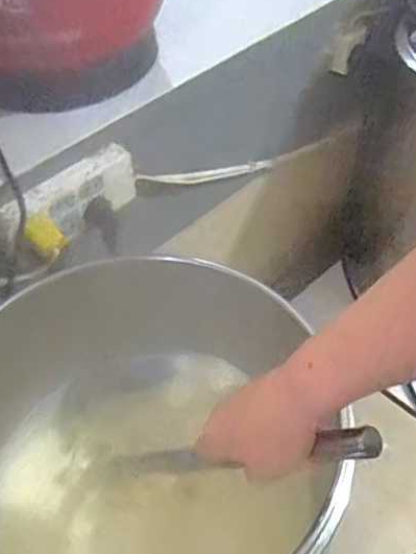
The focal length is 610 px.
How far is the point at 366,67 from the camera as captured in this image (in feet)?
3.315

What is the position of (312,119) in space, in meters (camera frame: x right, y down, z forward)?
(0.180, -0.272, 1.060)

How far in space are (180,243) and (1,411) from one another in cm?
41.6

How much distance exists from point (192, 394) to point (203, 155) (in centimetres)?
43.2

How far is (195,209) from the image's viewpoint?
1.095m

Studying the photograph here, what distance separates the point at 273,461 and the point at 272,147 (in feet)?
2.422

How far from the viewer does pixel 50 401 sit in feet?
2.431

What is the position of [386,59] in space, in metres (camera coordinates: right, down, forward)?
(0.288, -0.350, 0.997)

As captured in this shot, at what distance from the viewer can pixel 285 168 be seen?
108.1 cm

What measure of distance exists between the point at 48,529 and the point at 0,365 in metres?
0.201

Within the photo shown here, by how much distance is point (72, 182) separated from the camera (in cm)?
68.2

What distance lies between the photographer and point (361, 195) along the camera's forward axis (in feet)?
3.757

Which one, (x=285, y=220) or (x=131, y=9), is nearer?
(x=131, y=9)

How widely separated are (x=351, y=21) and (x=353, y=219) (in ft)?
1.182

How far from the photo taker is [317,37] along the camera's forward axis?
0.952 metres

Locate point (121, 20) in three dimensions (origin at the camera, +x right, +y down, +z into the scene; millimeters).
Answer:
(-99, -293, 697)

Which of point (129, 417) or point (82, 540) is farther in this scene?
point (129, 417)

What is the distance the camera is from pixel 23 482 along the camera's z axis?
26.53 inches

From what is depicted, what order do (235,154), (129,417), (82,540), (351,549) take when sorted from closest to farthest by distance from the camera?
(82,540) < (129,417) < (351,549) < (235,154)

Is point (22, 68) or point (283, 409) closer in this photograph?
point (283, 409)

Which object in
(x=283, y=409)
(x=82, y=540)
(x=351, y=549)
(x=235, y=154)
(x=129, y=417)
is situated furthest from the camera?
(x=235, y=154)

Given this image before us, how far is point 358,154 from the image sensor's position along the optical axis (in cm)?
111.3

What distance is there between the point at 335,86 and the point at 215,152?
0.230 metres
